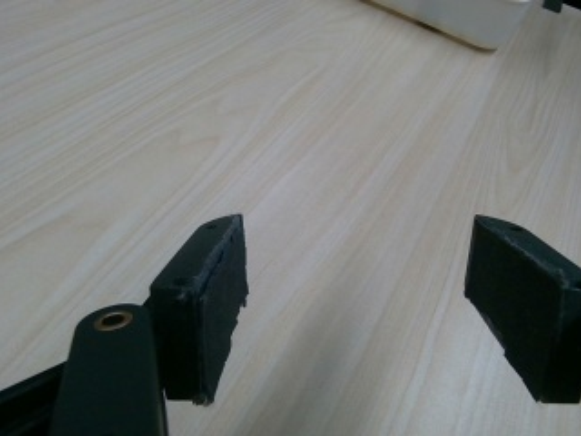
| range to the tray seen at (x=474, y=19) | 12.9in |
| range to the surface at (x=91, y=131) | 9.1in |
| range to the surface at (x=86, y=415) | 2.0in |
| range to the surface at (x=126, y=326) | 2.7in |
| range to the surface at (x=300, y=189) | 8.7in |
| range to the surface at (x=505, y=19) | 12.5in |
